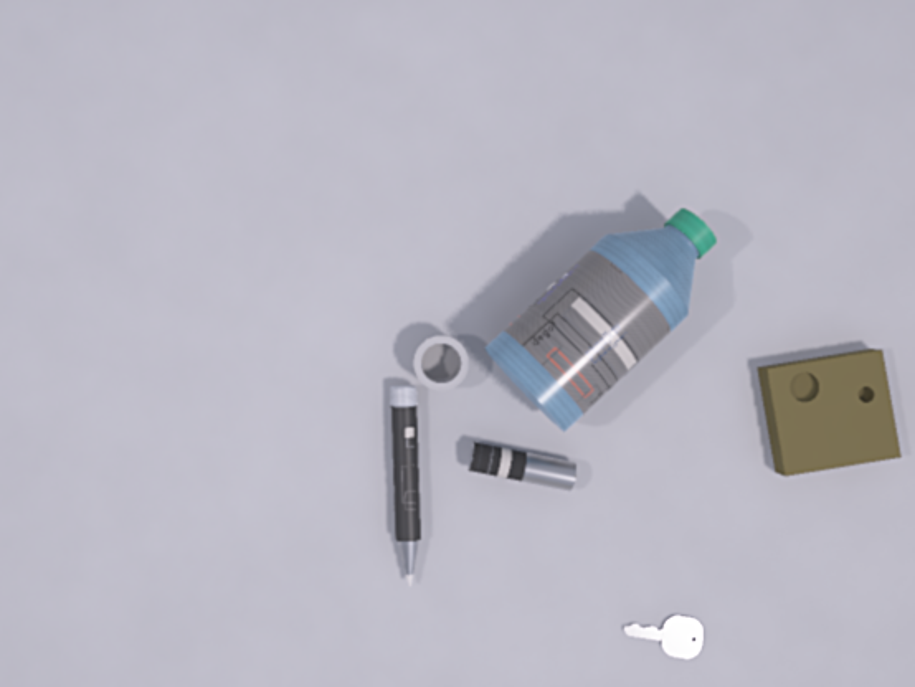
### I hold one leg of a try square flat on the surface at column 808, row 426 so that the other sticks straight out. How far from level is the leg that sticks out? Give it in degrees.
90

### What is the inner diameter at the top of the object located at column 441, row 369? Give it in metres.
0.025

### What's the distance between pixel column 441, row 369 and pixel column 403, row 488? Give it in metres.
0.078

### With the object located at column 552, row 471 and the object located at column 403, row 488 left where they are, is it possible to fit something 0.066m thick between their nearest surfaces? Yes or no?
no

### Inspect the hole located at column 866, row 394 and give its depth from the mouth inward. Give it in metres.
0.008

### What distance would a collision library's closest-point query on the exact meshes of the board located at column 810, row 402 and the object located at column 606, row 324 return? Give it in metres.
0.066

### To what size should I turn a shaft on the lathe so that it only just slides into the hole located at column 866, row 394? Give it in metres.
0.010

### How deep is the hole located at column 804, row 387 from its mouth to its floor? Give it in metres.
0.006

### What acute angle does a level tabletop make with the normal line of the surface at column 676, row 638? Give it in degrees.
90

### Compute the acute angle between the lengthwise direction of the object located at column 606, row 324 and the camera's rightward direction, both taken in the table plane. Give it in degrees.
43

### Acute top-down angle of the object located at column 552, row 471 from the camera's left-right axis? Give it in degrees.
11

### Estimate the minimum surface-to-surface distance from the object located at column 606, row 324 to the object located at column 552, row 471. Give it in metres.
0.023

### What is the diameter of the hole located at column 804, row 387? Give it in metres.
0.018

